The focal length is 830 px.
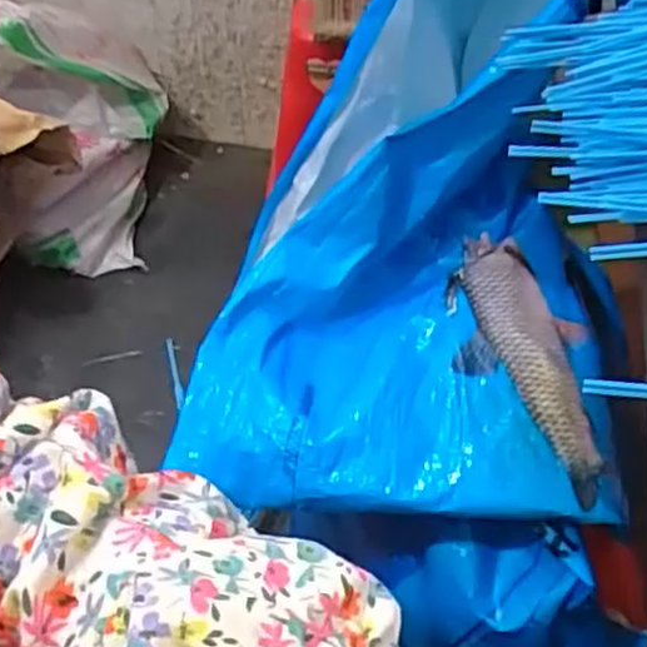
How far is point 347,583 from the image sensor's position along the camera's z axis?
27.3cm

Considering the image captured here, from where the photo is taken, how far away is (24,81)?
141.5cm

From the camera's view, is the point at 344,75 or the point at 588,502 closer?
the point at 588,502

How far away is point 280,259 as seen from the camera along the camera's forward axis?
645mm

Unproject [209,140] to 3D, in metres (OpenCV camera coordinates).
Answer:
(-0.235, -0.373, 1.695)

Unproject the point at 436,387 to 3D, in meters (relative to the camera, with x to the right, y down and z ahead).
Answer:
(0.079, 0.045, 0.586)

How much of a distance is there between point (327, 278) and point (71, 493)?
391mm

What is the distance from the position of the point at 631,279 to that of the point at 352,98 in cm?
34.3

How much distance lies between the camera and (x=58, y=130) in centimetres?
125.3

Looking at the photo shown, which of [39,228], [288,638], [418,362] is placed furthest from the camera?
[39,228]

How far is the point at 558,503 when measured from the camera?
1.766 feet

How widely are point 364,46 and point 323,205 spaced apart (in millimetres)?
124

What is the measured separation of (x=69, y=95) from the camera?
1.43m

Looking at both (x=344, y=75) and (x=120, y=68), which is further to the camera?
(x=120, y=68)

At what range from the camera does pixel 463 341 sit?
0.60 m

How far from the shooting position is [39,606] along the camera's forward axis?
0.27 meters

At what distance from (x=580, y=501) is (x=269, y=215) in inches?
12.74

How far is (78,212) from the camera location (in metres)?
1.45

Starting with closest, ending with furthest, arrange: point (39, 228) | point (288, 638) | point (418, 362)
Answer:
point (288, 638) < point (418, 362) < point (39, 228)

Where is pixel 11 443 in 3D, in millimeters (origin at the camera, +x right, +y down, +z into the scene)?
(-110, 42, 285)

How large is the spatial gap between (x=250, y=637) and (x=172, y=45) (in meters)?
1.53

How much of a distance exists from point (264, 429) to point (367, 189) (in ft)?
0.68
